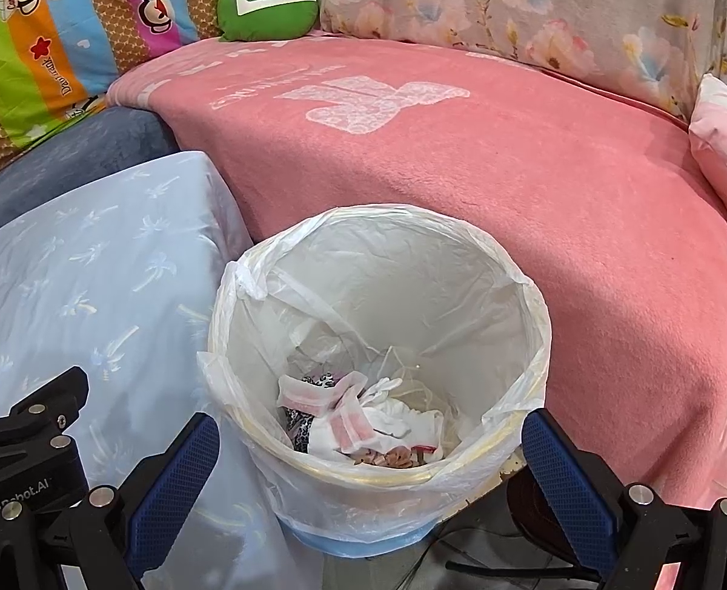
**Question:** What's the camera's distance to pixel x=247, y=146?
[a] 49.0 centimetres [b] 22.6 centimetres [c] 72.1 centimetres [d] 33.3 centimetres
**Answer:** [a]

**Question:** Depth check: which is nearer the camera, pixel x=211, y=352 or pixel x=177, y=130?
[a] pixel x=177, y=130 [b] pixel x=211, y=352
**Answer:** [b]

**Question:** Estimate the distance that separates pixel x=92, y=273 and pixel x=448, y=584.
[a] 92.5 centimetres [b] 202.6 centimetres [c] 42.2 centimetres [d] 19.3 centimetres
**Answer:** [a]

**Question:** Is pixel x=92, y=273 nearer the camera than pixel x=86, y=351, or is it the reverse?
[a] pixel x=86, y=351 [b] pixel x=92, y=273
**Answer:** [a]

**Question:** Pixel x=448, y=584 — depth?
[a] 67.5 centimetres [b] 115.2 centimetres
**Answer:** [a]

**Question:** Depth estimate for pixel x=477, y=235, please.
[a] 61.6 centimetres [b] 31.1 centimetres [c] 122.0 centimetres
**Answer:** [b]

